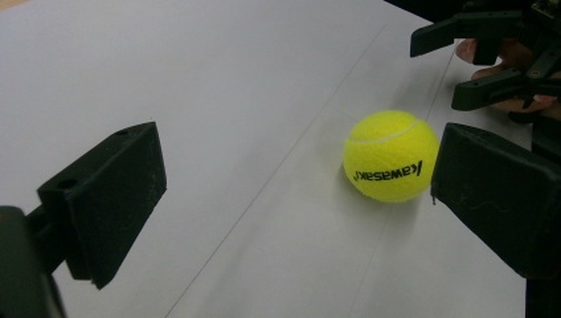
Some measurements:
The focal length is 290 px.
Which lies at the greater depth: the spot at pixel 220,298 or the spot at pixel 360,219? the spot at pixel 360,219
Quick one: the spot at pixel 446,160 or the ball at 392,157, which is farther out from the camera? the ball at 392,157
Depth check: which is nearer the camera, the spot at pixel 394,100 or the spot at pixel 479,212? the spot at pixel 479,212
